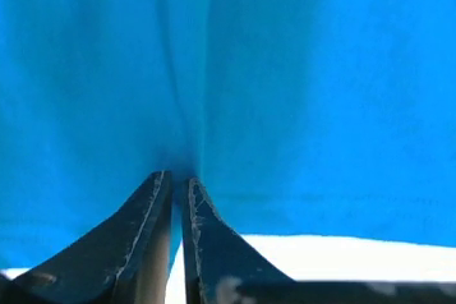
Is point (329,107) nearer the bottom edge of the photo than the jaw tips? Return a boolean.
False
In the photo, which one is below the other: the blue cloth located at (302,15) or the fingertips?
The fingertips
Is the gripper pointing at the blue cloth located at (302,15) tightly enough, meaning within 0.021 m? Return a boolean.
False
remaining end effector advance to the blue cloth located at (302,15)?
3.9 cm
